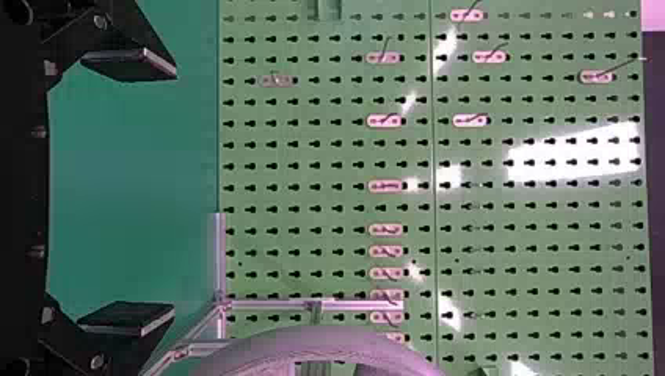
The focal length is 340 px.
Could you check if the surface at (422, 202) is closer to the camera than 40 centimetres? no
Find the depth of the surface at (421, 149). approximately 78.4 centimetres
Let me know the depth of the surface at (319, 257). approximately 77.7 centimetres
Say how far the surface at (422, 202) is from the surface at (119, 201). approximately 59.5 centimetres
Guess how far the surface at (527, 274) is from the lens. approximately 77.8 centimetres
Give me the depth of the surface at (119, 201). approximately 43.1 centimetres
